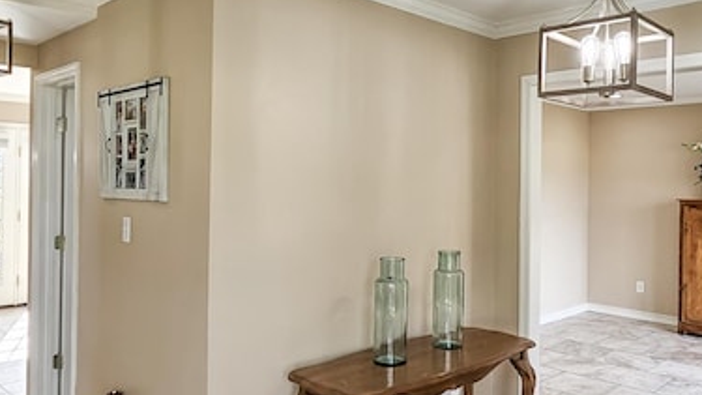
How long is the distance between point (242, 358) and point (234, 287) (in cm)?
29

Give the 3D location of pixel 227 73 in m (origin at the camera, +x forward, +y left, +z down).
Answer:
(2.44, 0.47, -0.48)

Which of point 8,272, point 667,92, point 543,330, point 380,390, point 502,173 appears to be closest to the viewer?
point 667,92

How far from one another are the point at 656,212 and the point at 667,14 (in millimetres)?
4104

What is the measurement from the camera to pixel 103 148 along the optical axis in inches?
122

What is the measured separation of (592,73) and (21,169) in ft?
23.7

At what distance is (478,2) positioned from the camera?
123 inches

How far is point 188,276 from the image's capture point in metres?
2.53

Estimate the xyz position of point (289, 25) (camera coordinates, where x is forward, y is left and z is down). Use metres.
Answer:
(2.63, 0.25, -0.73)

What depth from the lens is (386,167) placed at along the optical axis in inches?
119

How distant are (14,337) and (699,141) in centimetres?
691

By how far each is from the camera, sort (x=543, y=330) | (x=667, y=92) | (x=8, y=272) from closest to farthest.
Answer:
(x=667, y=92) → (x=543, y=330) → (x=8, y=272)

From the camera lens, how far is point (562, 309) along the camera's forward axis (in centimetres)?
666

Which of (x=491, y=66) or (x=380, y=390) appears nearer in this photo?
(x=380, y=390)

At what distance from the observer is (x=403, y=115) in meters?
3.10

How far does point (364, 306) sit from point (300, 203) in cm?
62

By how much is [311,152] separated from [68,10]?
1.49 metres

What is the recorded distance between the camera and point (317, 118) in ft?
8.96

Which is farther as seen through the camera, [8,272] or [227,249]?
[8,272]

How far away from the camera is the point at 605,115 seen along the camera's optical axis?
682 centimetres

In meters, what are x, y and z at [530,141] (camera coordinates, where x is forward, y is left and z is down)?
(3.46, -1.04, -0.32)

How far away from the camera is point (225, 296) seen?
2459 mm

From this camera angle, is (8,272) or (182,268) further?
(8,272)
